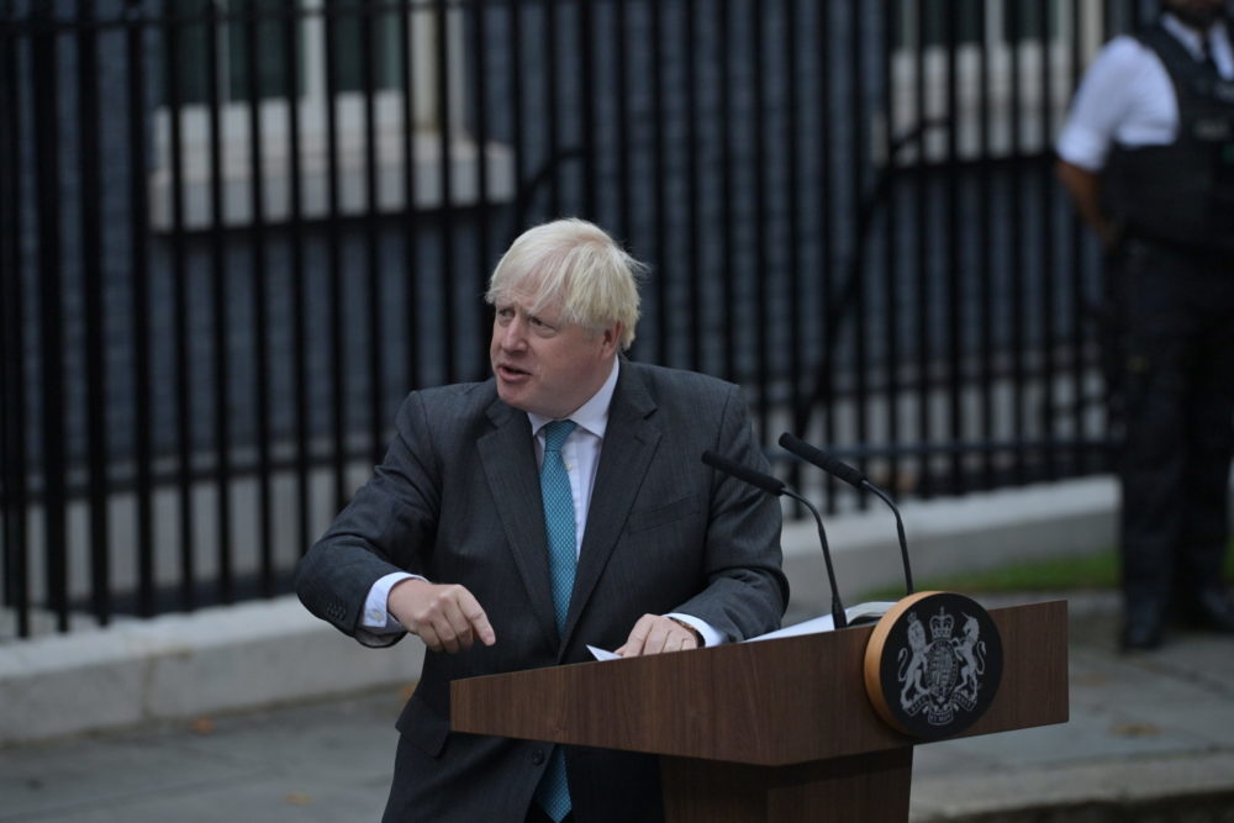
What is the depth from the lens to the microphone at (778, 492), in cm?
892.7
